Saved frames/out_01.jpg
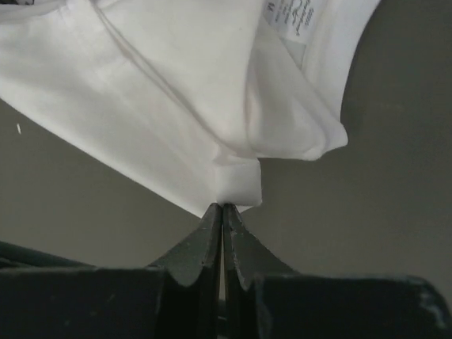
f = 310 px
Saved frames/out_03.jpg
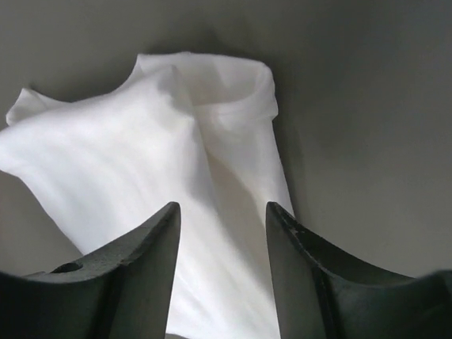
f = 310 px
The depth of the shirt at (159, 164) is 17.6 centimeters.
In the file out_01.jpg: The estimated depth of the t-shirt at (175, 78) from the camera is 17.8 centimeters.
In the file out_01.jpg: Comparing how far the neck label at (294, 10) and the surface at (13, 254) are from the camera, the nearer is the neck label at (294, 10).
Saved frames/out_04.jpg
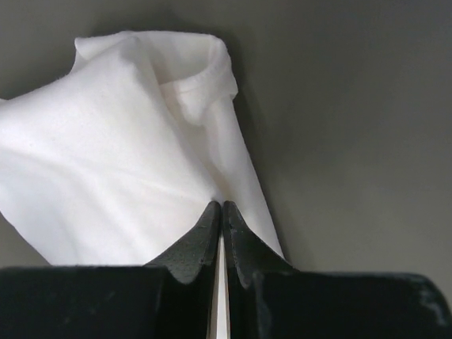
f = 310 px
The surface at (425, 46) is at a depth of 10.6 centimeters.
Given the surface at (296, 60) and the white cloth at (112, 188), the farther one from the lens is the white cloth at (112, 188).
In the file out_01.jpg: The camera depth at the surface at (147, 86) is 17.8 centimeters.
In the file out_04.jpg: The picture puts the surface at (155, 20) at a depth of 14.6 centimeters.
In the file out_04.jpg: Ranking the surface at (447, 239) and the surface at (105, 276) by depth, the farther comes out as the surface at (447, 239).
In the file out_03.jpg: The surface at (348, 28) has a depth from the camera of 13.0 centimeters.
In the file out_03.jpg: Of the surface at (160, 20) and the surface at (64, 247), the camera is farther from the surface at (64, 247).
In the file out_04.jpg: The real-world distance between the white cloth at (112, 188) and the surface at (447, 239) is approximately 16.9 centimeters.
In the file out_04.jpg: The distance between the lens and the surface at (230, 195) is 14.8 centimeters.
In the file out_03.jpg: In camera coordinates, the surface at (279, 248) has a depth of 11.4 centimeters.
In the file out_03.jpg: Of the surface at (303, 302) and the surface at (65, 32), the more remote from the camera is the surface at (65, 32).
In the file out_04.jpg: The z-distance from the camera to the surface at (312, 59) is 12.5 centimeters.
